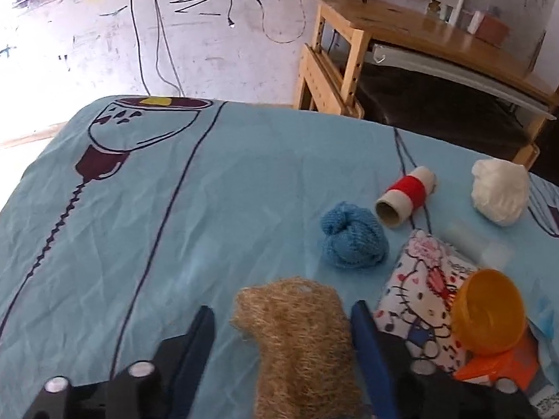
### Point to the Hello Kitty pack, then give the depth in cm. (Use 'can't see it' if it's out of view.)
(420, 294), 13 centimetres

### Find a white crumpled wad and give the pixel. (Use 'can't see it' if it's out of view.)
(500, 190)

